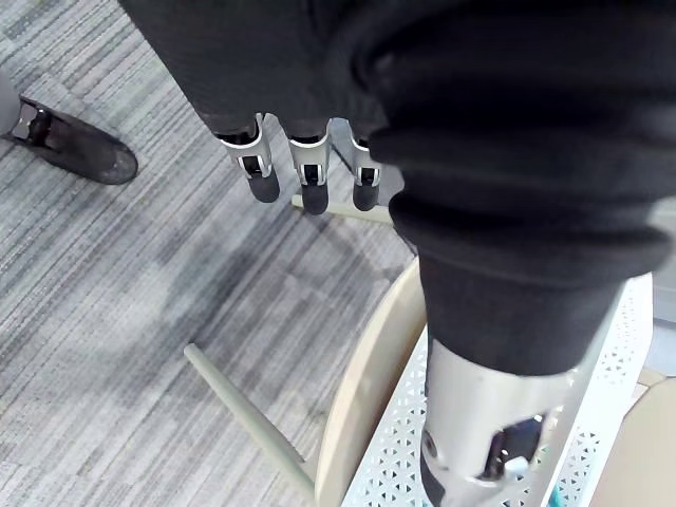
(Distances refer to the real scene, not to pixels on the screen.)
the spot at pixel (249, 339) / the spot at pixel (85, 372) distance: 26.3 centimeters.
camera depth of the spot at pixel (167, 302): 55.2 centimeters.
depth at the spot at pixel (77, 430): 50.6 centimeters.
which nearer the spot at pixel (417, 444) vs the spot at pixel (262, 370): The spot at pixel (417, 444).
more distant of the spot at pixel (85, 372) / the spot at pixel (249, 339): The spot at pixel (249, 339).
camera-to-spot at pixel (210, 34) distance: 6.4 centimeters.
